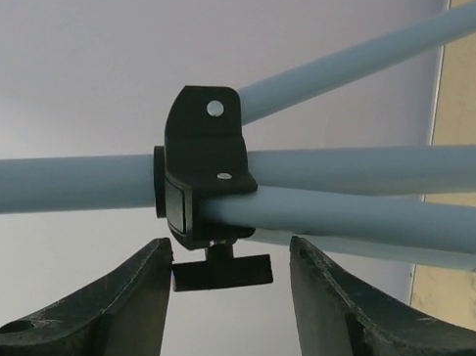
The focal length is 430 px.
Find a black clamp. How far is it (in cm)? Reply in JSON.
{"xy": [202, 172], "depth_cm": 12.7}
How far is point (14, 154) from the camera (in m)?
0.516
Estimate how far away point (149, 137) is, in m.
0.533
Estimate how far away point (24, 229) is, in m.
0.547
